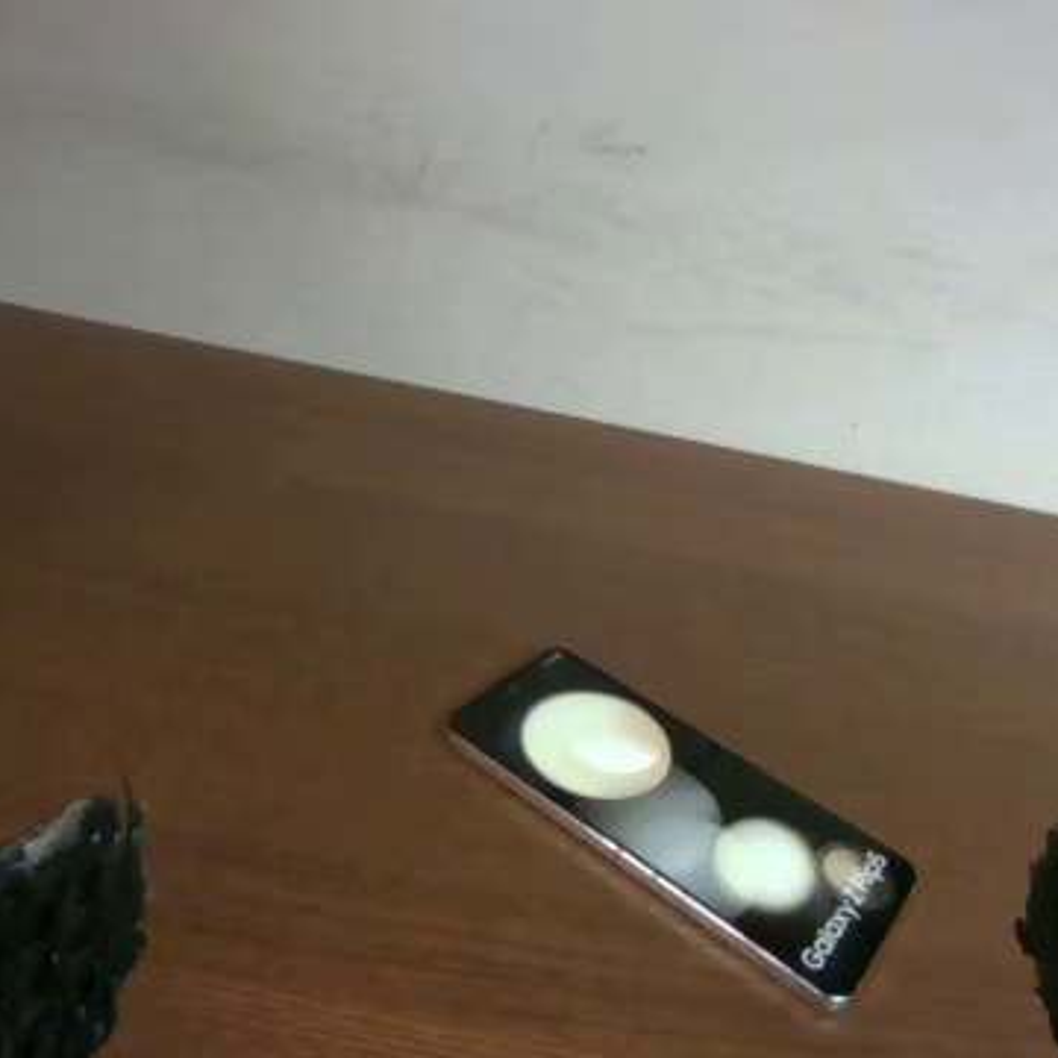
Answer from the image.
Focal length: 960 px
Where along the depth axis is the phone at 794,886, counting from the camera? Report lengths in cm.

The phone at 794,886 appears at a camera distance of 31.3 cm.

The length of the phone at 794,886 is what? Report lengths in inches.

A ruler laid along the phone at 794,886 would read about 6.4 in.

